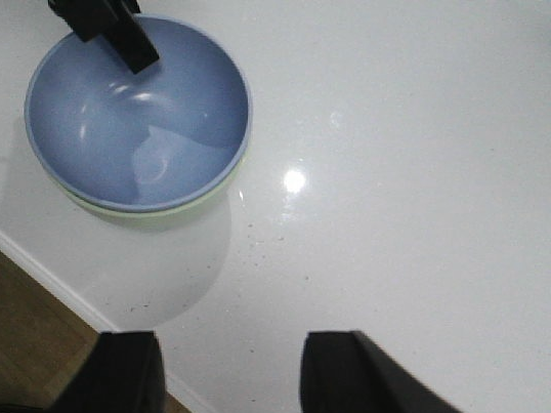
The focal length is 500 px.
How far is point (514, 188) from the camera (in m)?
0.367
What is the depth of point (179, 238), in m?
0.345
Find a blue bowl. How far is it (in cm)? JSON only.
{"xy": [144, 142], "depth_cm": 35.8}
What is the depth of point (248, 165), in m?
0.373
